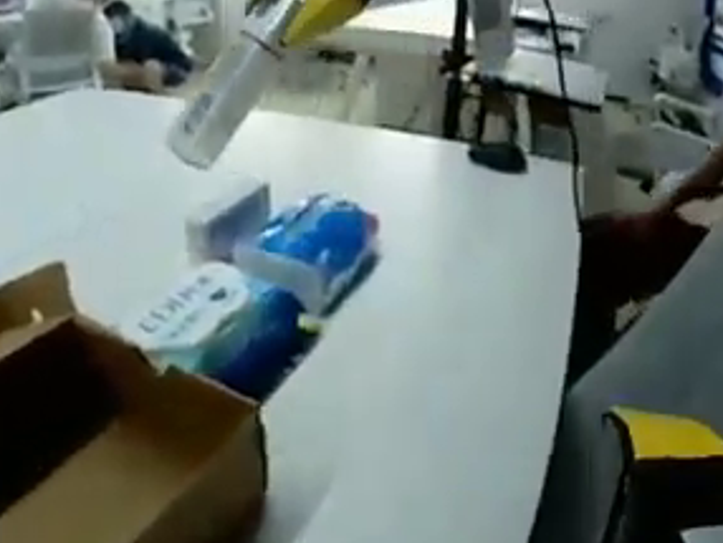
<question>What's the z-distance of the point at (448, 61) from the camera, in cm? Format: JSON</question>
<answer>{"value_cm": 106.6}</answer>
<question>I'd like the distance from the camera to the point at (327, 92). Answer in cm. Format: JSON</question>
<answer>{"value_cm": 411.7}</answer>
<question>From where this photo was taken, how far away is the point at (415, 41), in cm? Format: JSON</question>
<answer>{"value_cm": 209.1}</answer>
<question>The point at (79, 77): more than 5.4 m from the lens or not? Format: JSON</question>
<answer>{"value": false}</answer>
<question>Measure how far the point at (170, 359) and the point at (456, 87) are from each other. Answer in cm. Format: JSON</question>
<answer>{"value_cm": 92.7}</answer>
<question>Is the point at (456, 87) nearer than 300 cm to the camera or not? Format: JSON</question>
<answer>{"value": true}</answer>
